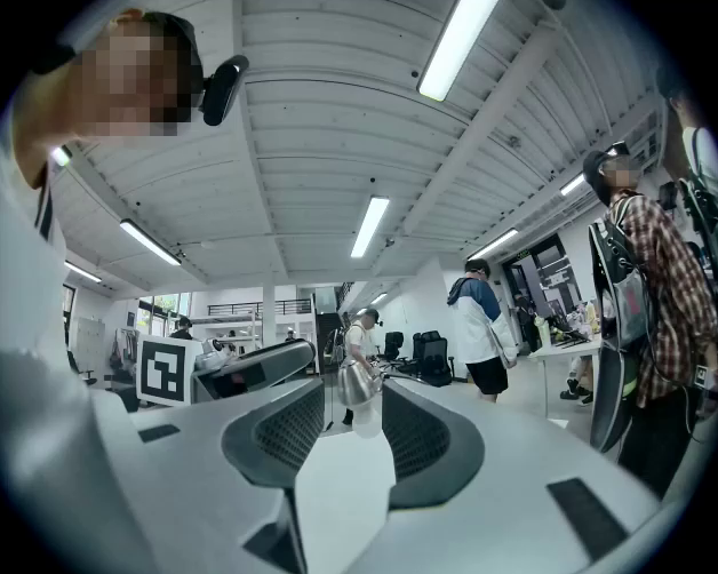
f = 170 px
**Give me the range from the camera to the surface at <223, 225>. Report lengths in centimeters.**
200.5 centimeters

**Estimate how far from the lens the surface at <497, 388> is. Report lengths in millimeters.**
1026 millimeters

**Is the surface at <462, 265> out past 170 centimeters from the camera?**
yes

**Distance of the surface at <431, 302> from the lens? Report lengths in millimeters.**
3833 millimeters

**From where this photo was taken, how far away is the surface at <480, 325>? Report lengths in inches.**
45.0 inches

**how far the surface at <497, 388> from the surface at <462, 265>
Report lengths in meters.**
3.421 meters

